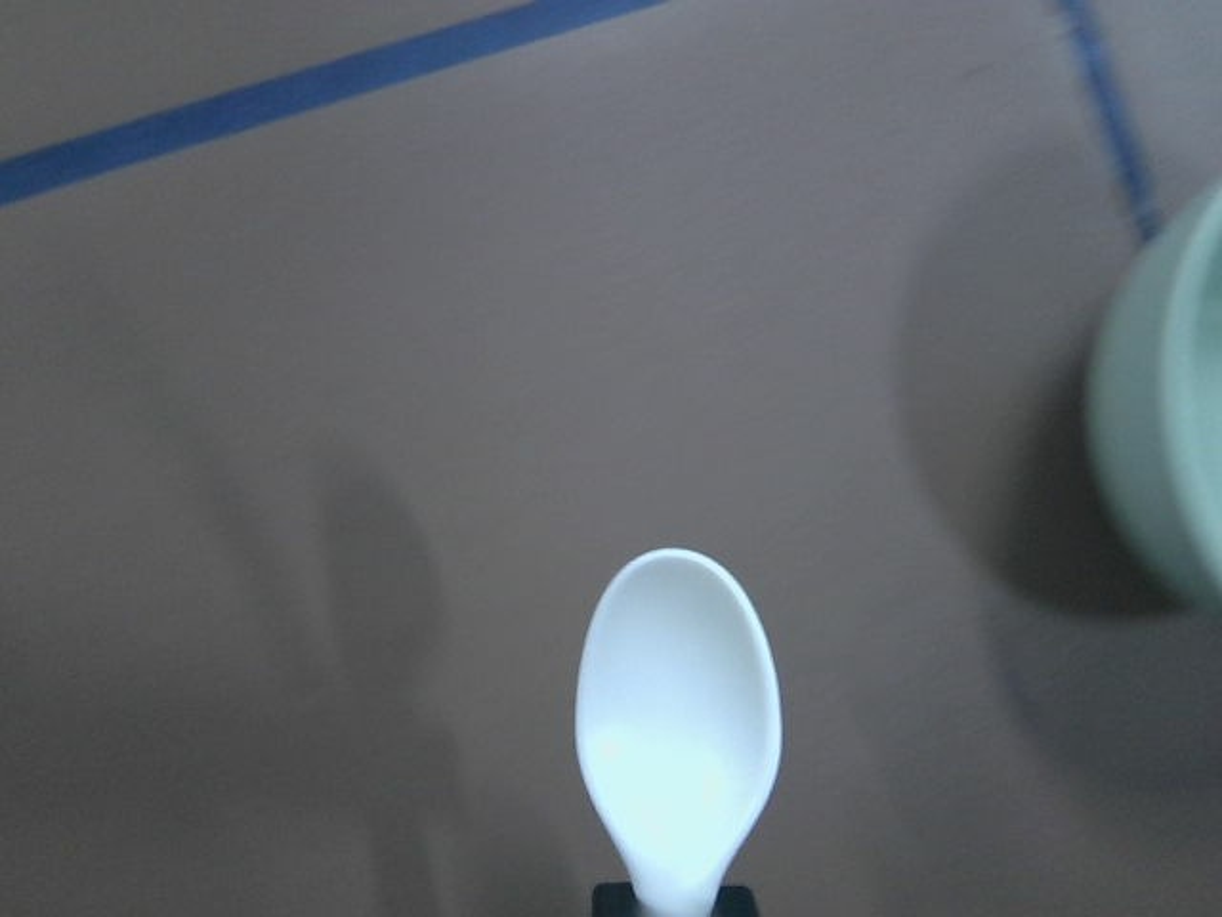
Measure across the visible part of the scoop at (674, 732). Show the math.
Actual span ≈ 3.4 cm
Opposite edges: (575, 732), (779, 732)
Apparent span = 779 - 575 = 204 px
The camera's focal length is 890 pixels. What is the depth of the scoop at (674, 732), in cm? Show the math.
Depth = focal length × actual span / apparent span = 890 × 3.4 / 204 = 14.8 cm
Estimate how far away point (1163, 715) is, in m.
0.265
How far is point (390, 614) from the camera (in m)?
0.221
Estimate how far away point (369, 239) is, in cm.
22.5
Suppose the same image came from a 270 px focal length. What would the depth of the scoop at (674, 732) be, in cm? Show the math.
Depth = focal length × actual span / apparent span = 270 × 3.4 / 204 = 4.5 cm
